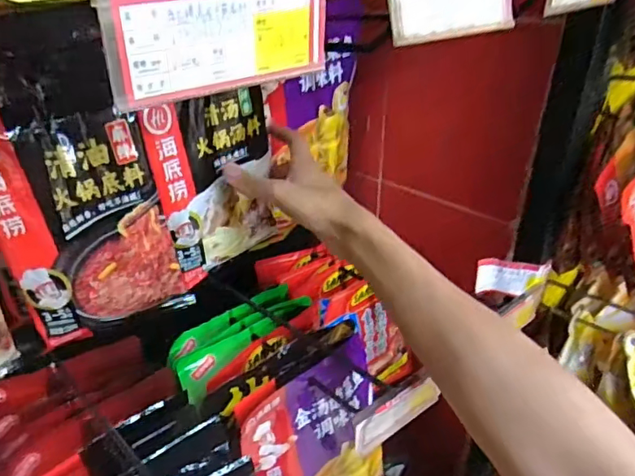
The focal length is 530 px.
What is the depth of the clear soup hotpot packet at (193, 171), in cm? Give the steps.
Endpoints: (157, 105), (195, 286)
Actual span ≈ 18.3 cm
Span in the image = √((195 - 157)² + (286 - 105)²) = 185 px
Distance from the camera = focal length × actual span / span in the image = 530 × 18.3 / 185 = 52.4 cm
